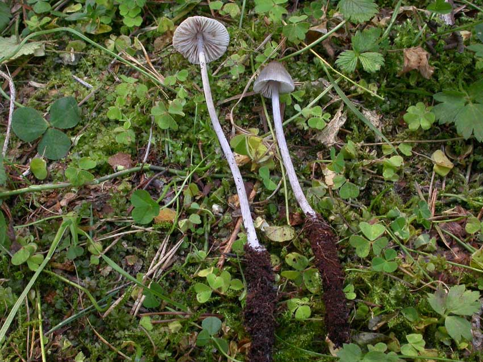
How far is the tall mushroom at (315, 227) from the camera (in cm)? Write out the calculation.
Endpoints: (265, 65), (347, 340)
Actual size ~ 14.9 cm
Apparent size = sqrt((347 - 265)**2 + (340 - 65)**2) = 287 px
Focal length ~ 780 px
Depth = focal length * actual size / apparent size = 780 * 14.9 / 287 = 40.5 cm
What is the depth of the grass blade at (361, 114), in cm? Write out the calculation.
Endpoints: (321, 64), (397, 152)
Actual size ~ 6.4 cm
Apparent size = sqrt((397 - 321)**2 + (152 - 64)**2) = 116 px
Depth = focal length * actual size / apparent size = 780 * 6.4 / 116 = 43.0 cm
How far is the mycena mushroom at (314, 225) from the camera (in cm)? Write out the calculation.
Endpoints: (267, 64), (349, 336)
Actual size ~ 14.8 cm
Apparent size = sqrt((349 - 267)**2 + (336 - 64)**2) = 284 px
Depth = focal length * actual size / apparent size = 780 * 14.8 / 284 = 40.6 cm
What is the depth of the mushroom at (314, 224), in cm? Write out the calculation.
Endpoints: (265, 66), (347, 341)
Actual size ~ 14.9 cm
Apparent size = sqrt((347 - 265)**2 + (341 - 66)**2) = 287 px
Depth = focal length * actual size / apparent size = 780 * 14.9 / 287 = 40.5 cm
